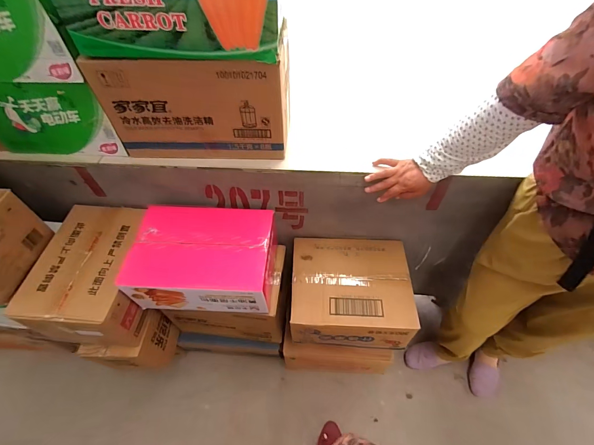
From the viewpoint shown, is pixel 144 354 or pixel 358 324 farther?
pixel 144 354

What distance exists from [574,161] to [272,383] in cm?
119.0

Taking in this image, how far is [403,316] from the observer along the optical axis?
0.86 m

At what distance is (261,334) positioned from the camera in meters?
1.05

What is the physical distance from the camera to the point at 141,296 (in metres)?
0.85

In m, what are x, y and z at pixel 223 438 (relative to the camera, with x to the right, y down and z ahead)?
(-0.275, 0.805, 1.129)

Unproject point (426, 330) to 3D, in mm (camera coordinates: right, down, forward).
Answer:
(546, 454, 1275)

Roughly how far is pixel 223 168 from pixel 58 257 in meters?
0.53

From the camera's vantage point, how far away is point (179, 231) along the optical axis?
857 millimetres

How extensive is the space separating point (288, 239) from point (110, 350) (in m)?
0.64

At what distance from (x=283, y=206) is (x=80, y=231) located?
0.61m

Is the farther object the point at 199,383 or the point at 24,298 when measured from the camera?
the point at 199,383

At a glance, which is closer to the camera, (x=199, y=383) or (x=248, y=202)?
(x=248, y=202)

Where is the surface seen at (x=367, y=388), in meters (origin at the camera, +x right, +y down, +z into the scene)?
(0.282, 0.666, 1.218)

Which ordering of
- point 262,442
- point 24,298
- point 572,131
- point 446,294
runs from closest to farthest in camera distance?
point 572,131
point 24,298
point 262,442
point 446,294

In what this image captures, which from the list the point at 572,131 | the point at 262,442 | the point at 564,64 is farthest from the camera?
the point at 262,442

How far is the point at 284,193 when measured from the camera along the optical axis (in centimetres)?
87.8

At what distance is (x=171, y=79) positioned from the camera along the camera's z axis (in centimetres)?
66.7

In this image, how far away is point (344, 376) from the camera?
1247mm

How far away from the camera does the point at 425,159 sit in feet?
2.42

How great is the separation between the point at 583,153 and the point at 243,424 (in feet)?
4.29

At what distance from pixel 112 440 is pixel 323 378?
834mm

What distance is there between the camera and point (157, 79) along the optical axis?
26.16 inches
